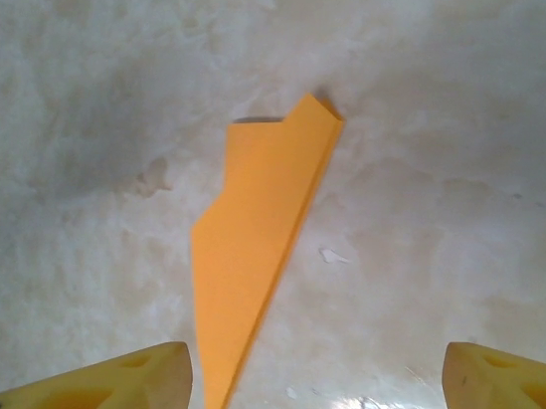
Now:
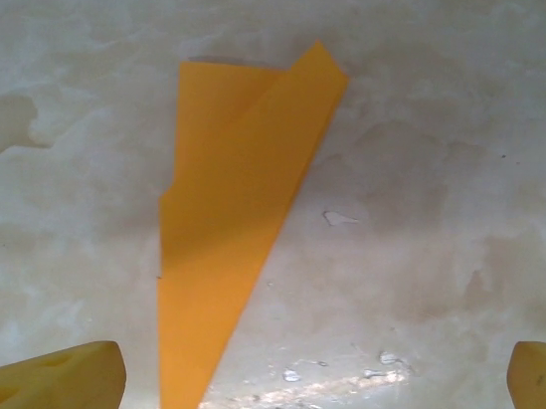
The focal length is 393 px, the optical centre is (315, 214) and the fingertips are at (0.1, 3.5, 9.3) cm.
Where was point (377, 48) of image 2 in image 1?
[372, 85]
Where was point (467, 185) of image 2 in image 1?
[466, 231]
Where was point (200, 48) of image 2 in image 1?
[244, 110]
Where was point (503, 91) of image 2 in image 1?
[521, 110]
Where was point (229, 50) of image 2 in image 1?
[261, 110]
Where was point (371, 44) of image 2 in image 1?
[367, 82]
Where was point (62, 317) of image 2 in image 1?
[172, 305]
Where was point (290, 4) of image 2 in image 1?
[303, 61]
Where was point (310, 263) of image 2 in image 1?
[308, 295]
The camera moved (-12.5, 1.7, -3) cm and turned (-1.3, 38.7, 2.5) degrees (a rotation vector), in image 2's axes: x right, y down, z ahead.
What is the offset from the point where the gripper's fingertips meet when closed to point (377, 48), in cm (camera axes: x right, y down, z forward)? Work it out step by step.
Same point in image 1: (372, 85)
Lens distortion: small
Corrected for the turn = (372, 85) rotated by (1.3, -38.7, -2.5) degrees = (76, 58)
Disparity in x = 76 - 377 = -301 px
Pixels from centre = 76 - 315 = -239 px
Depth = (focal length × move right - pixels from centre × move ahead) / disparity = (393 × (-12.5) - (-239) × (-3)) / (-301) = (-4912.5 - 717) / (-301) = -5629.5 / (-301) = 18.7 cm
Right of the camera = (x - centre x) × depth / focal length = (377 - 315) × 18.7 / 393 = 3.0 cm
Down from the camera = (y - centre y) × depth / focal length = (48 - 214) × 18.7 / 393 = -7.9 cm
Offset = (right, down, depth) - fingertips = (3.0, -7.9, 18.7) - (0.1, 3.5, 9.3) = (2.9, -11.4, 9.4) cm
Between the fingers? no
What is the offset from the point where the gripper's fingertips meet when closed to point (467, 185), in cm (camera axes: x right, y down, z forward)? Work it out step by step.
Same point in image 1: (466, 231)
Lens distortion: small
Corrected for the turn = (466, 231) rotated by (1.3, -38.7, -2.5) degrees = (190, 221)
Disparity in x = 190 - 467 = -277 px
Pixels from centre = 190 - 315 = -125 px
Depth = (focal length × move right - pixels from centre × move ahead) / disparity = (393 × (-12.5) - (-125) × (-3)) / (-277) = (-4912.5 - 375) / (-277) = -5287.5 / (-277) = 19.1 cm
Right of the camera = (x - centre x) × depth / focal length = (467 - 315) × 19.1 / 393 = 7.4 cm
Down from the camera = (y - centre y) × depth / focal length = (185 - 214) × 19.1 / 393 = -1.4 cm
Offset = (right, down, depth) - fingertips = (7.4, -1.4, 19.1) - (0.1, 3.5, 9.3) = (7.3, -4.9, 9.8) cm
Between the fingers? no
